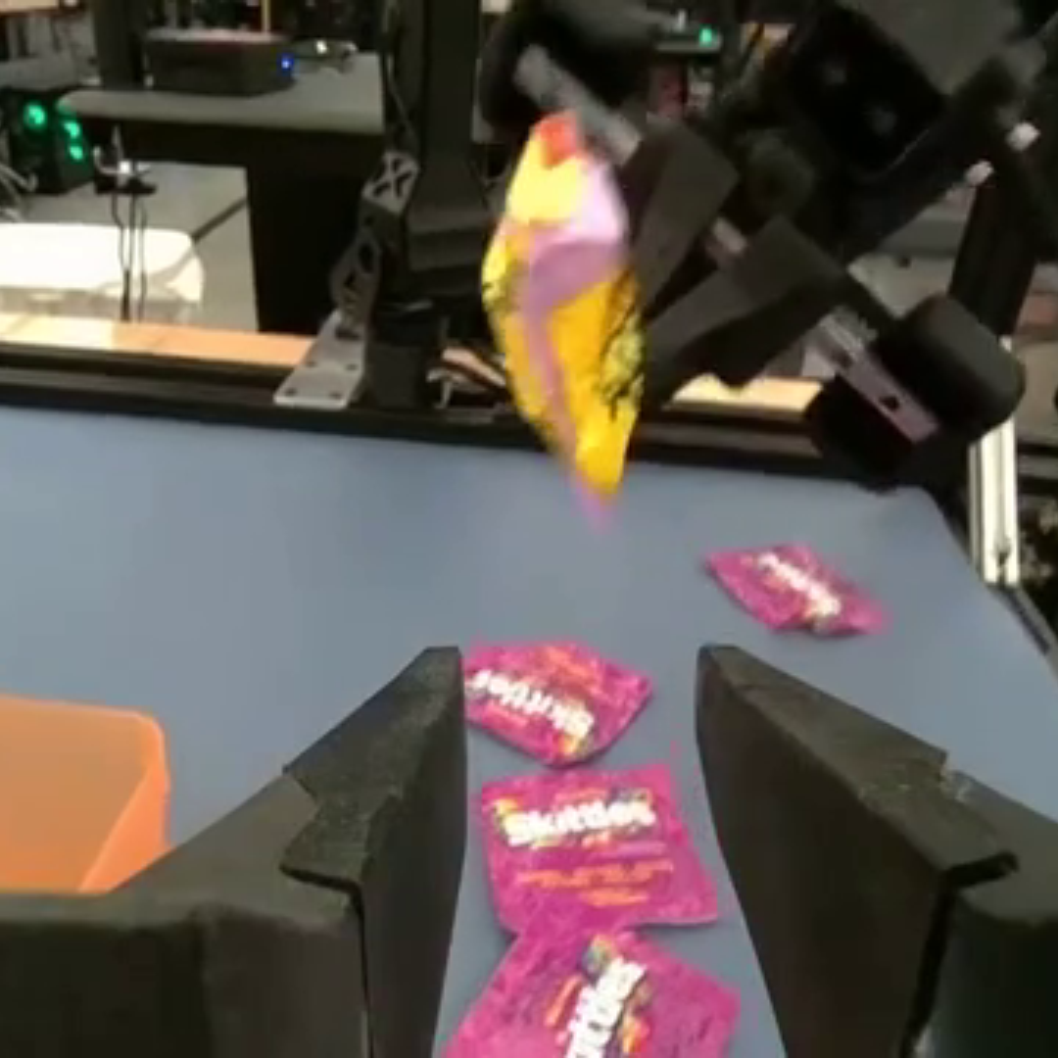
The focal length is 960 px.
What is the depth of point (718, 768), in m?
0.095
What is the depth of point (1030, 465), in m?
0.633
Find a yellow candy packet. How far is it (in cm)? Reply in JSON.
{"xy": [556, 277], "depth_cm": 20.0}
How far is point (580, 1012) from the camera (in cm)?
29.6
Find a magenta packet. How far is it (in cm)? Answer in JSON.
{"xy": [595, 865], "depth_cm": 34.7}
